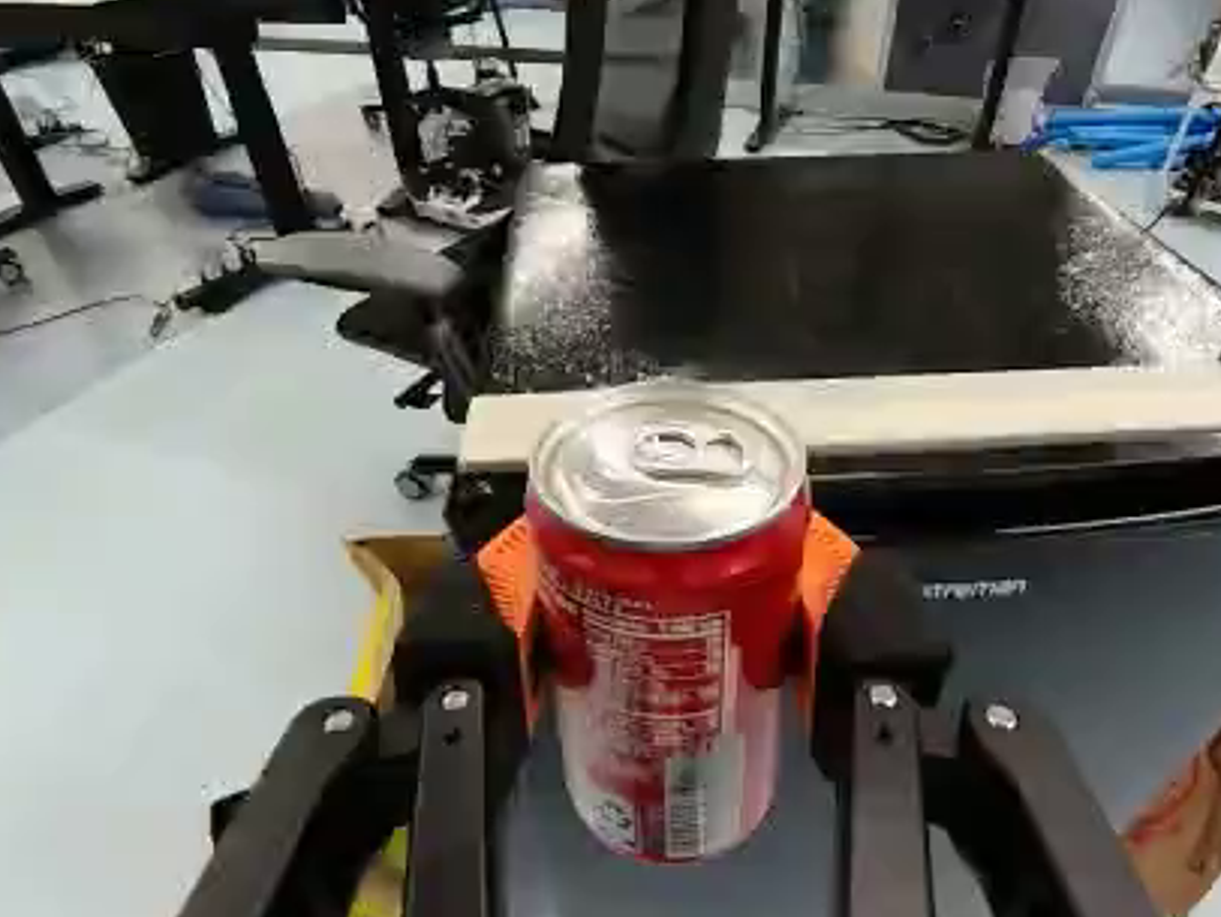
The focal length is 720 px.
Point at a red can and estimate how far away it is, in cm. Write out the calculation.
Position in the image: (672, 491)
Endpoints: (545, 623), (792, 623)
Apparent size = 792 − 545 = 247 px
Actual size ≈ 5.1 cm
Depth = focal length × actual size ÷ apparent size = 720 × 5.1 ÷ 247 = 14.9 cm
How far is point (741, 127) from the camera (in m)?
3.333
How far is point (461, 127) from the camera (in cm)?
267.4
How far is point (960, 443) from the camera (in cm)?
34.4
